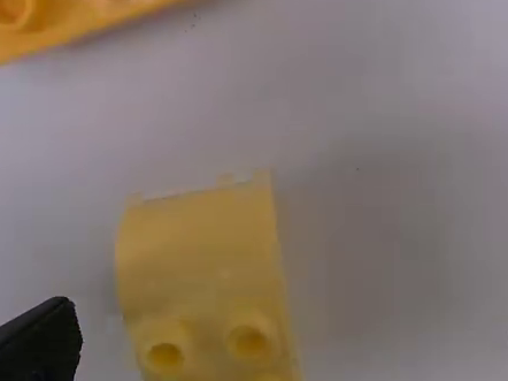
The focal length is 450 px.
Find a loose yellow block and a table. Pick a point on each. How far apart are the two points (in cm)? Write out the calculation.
Loose yellow block: pixel (204, 271), depth ≈ 8.3 cm
Table: pixel (428, 93), depth ≈ 9.5 cm
Offset across the image ≈ 5.7 cm
Depth offset = 9.5 - 8.3 = 1.2 cm
Total distance = sqrt(offset across the image^2 + depth offset^2) = sqrt(5.7^2 + 1.2^2) = 5.8 cm
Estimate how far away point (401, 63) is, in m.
0.09
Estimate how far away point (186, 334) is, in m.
0.08
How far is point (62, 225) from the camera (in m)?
0.10
